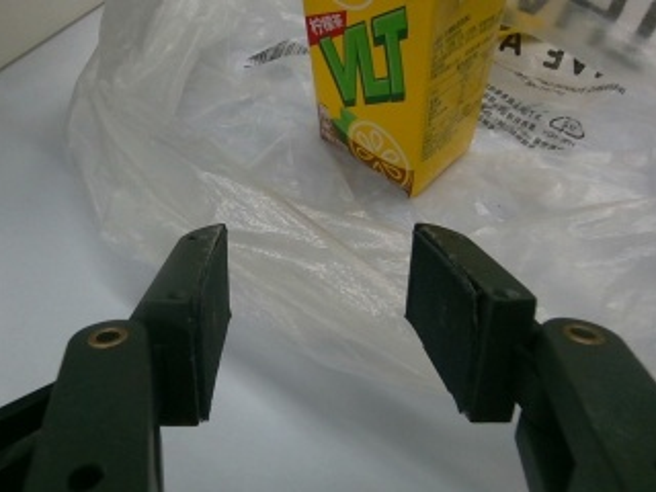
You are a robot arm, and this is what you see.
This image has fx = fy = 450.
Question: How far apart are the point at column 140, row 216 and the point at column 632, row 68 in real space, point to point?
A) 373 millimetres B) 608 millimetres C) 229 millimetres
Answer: C

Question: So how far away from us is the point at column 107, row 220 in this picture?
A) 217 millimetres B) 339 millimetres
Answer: A

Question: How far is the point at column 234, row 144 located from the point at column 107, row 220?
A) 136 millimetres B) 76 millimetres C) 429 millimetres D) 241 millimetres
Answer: B

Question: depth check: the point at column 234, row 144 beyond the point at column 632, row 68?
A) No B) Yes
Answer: B

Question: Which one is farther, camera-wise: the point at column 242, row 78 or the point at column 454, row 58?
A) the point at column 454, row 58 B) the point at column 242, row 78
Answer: B

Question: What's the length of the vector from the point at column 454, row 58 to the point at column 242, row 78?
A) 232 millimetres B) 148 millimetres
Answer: B

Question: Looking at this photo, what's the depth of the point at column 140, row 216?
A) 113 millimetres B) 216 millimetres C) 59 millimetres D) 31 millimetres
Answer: B

